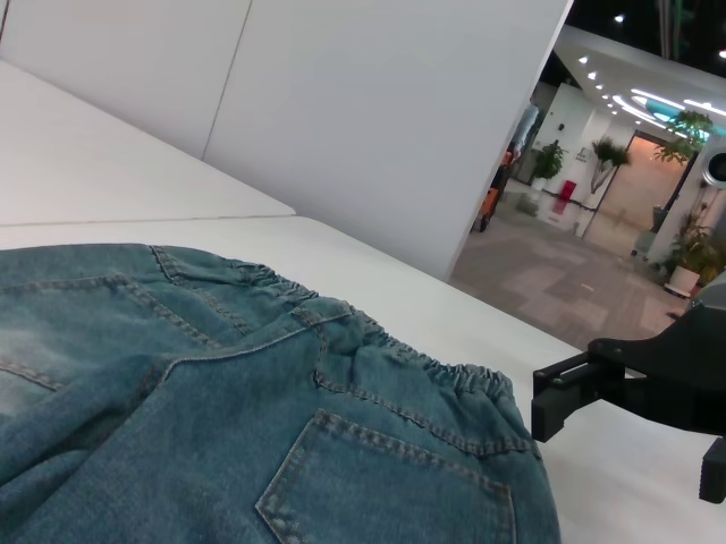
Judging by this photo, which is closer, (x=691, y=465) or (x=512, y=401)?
(x=512, y=401)

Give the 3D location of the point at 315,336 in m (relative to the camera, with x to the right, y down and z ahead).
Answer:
(-0.025, 0.037, 0.429)

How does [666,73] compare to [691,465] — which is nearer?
[691,465]

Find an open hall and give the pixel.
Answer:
[590,251]

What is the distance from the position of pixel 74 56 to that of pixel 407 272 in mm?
636

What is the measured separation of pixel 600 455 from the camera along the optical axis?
50.5 cm

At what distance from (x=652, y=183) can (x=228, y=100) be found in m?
4.87

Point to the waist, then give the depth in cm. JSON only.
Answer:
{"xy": [386, 346], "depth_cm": 50.0}

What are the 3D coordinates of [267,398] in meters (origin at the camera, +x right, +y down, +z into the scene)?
(-0.047, 0.066, 0.370)

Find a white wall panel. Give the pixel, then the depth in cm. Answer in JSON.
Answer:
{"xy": [374, 113], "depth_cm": 89.4}

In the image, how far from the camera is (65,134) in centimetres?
81.5

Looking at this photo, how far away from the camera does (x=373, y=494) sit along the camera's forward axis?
342 mm

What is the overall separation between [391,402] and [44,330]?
205mm

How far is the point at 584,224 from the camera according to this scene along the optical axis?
539.3 cm

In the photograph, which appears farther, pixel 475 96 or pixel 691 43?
pixel 691 43

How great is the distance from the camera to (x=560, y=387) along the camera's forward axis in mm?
381

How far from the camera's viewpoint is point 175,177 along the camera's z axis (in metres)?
0.82

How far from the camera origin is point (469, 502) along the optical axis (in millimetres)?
363

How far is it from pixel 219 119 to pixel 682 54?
4.95 m

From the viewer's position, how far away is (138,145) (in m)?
0.91
